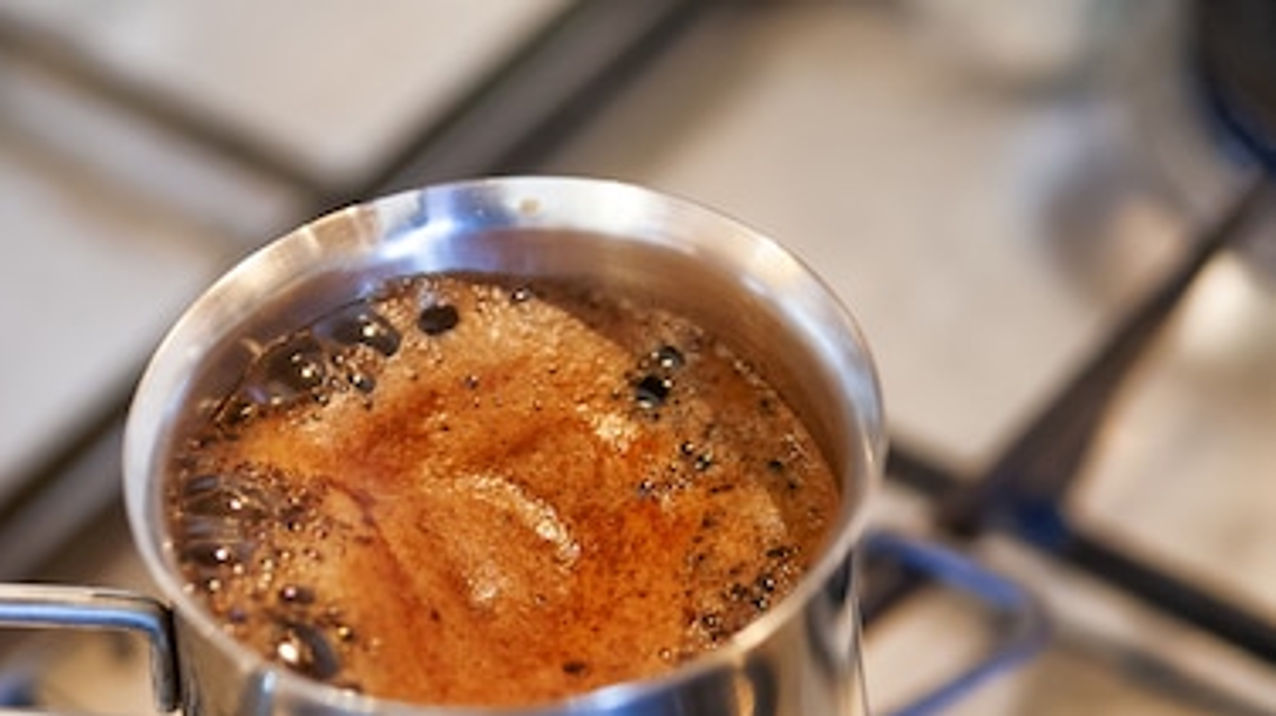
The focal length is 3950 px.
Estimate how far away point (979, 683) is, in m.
0.56
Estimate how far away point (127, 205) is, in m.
0.68
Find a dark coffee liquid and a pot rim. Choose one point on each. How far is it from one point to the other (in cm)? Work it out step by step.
Dark coffee liquid: at (493, 493), depth ≈ 47.1 cm
Pot rim: at (436, 246), depth ≈ 48.0 cm
Difference across the image ≈ 3.1 cm
Depth difference = 48.0 − 47.1 = 0.9 cm
Total distance = √(difference across the image² + depth difference²) = √(3.1² + 0.9²) = 3.2 cm
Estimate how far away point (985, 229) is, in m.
0.63
